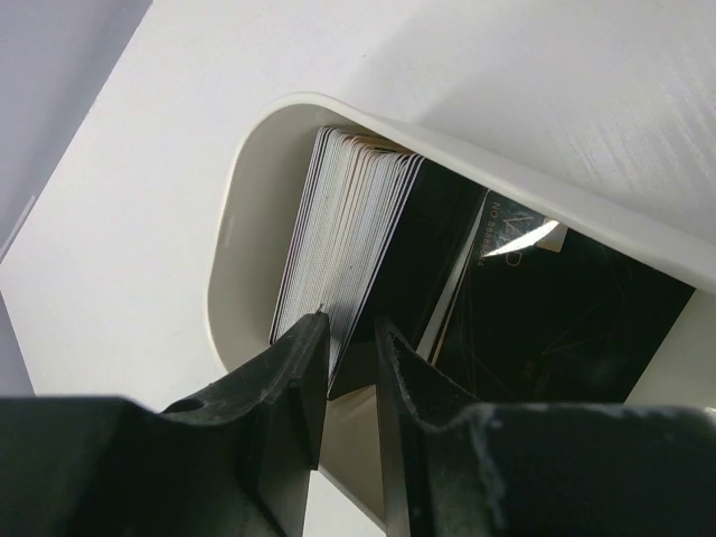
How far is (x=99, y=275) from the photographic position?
1.233 ft

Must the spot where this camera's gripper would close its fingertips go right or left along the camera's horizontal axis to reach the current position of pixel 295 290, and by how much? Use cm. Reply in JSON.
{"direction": "left", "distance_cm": 1.9}

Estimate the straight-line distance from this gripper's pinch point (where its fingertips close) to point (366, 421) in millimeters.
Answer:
35

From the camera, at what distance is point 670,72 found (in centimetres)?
13.3

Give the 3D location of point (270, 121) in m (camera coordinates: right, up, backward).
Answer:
(-0.028, 0.046, -0.134)

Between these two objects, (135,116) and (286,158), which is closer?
(286,158)

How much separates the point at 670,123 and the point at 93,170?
15.07 inches

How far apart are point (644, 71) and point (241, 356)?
163 mm

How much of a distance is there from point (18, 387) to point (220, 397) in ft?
2.104

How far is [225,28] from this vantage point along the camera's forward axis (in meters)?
0.239

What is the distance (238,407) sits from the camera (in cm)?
7.1

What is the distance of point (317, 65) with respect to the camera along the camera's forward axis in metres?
0.208

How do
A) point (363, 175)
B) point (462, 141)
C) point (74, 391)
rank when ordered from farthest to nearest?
point (74, 391), point (462, 141), point (363, 175)

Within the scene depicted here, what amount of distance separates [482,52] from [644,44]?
0.053 metres

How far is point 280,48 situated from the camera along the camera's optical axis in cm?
21.9

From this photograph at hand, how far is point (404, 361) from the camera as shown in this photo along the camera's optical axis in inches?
3.86

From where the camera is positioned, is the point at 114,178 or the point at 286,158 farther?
the point at 114,178

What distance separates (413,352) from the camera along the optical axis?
0.104 metres

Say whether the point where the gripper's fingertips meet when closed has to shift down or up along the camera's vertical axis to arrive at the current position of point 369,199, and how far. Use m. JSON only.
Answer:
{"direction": "up", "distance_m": 0.038}

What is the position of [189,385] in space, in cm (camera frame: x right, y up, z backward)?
(-12.6, -8.2, -31.7)

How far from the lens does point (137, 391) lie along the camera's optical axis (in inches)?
14.46

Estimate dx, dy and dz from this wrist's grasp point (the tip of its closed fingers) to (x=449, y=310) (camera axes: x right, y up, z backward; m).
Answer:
(0.037, 0.002, -0.017)

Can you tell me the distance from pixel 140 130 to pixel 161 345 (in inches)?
6.19

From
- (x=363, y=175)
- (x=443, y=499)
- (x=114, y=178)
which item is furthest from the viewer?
(x=114, y=178)

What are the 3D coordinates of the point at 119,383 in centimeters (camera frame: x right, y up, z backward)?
(-21.7, -9.8, -38.6)

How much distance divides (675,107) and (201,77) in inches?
9.31
